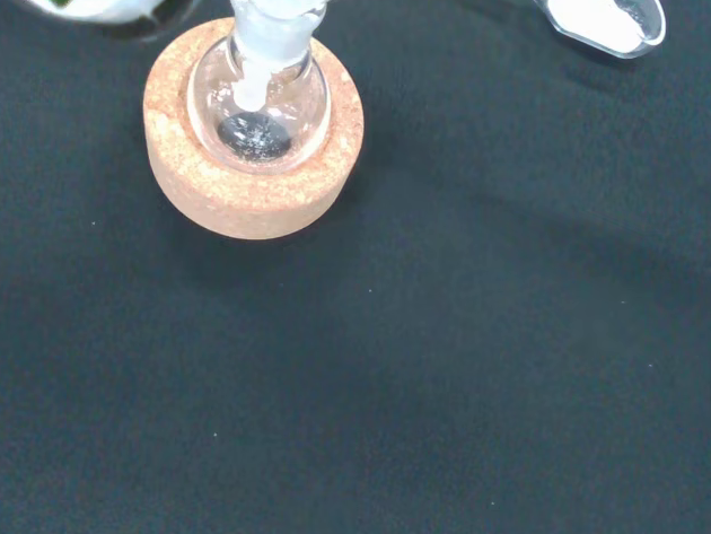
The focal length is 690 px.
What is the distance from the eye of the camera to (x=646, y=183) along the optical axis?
31.5cm

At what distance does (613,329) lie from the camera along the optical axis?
289 mm

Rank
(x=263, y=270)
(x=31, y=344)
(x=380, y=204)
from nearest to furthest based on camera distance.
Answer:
(x=31, y=344) < (x=263, y=270) < (x=380, y=204)

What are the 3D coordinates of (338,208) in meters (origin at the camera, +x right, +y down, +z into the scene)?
(-0.007, -0.024, 0.275)

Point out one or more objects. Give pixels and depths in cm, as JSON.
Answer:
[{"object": "scoop", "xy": [598, 19], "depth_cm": 32.6}, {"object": "flask", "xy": [256, 107], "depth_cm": 22.9}]

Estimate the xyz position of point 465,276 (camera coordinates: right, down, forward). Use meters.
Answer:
(0.045, 0.004, 0.280)

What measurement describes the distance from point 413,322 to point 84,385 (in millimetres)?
120

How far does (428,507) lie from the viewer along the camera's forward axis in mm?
249

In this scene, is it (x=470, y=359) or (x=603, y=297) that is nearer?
(x=470, y=359)

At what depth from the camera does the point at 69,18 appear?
0.272m

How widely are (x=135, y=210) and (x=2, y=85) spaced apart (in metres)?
0.068

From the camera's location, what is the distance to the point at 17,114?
0.256m

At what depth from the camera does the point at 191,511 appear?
0.755ft

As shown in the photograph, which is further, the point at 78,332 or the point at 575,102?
the point at 575,102

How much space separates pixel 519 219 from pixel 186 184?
141 millimetres

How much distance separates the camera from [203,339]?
0.812 ft

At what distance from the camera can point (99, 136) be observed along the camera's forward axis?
261 millimetres

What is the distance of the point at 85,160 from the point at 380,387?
0.453 feet
